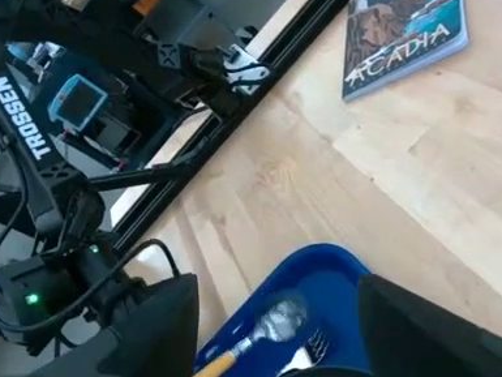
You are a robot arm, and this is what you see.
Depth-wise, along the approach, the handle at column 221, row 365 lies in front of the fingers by 282 mm.
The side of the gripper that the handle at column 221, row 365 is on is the left.
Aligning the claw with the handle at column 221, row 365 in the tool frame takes 26 mm to the left and 257 mm down.
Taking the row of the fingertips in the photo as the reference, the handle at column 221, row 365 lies below it.
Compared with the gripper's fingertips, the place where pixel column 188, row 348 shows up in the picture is lower.
